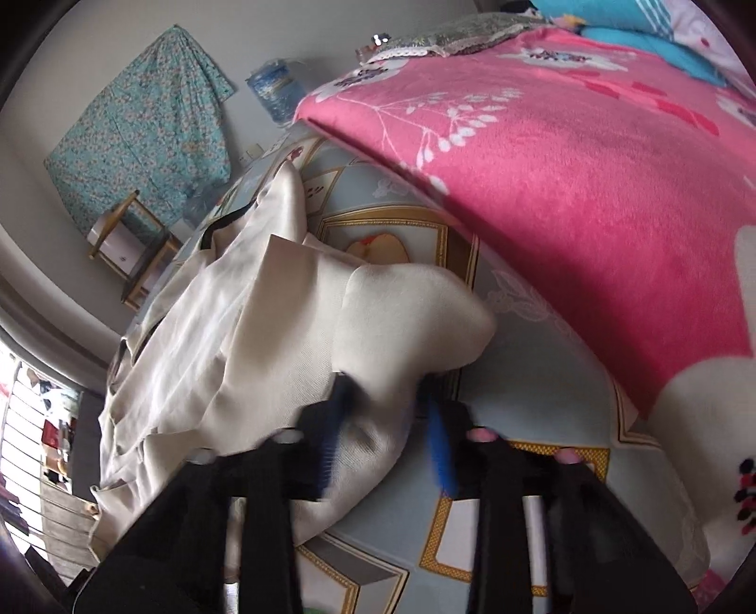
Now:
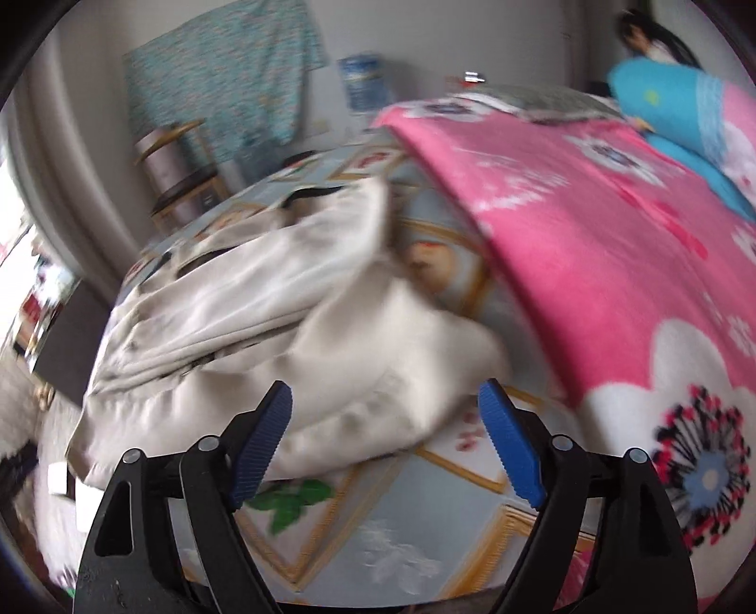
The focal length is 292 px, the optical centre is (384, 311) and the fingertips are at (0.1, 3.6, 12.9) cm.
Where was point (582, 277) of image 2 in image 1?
[608, 206]
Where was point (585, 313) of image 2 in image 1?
[633, 262]
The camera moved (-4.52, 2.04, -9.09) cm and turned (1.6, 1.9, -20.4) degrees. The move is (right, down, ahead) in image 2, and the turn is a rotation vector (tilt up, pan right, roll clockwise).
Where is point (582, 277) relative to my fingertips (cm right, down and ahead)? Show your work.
In image 1: (608, 206)
Lens distortion: too large to triangulate
Depth by eye ≈ 20.9 cm
Right of the camera ≈ 17.2 cm
Down from the camera ≈ -2.9 cm
From the fingertips = (right, down, depth) - fingertips = (17.2, -2.9, 20.9) - (0.1, 3.6, 12.9) = (17.1, -6.5, 8.0) cm
Is that point where the fingertips would close? no
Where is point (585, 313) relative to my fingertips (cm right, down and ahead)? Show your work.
In image 1: (633, 262)
Lens distortion: too large to triangulate
Depth by eye ≈ 19.6 cm
Right of the camera ≈ 16.3 cm
Down from the camera ≈ 0.1 cm
From the fingertips = (right, down, depth) - fingertips = (16.3, 0.1, 19.6) - (0.1, 3.6, 12.9) = (16.2, -3.5, 6.7) cm
Is that point where the fingertips would close? no
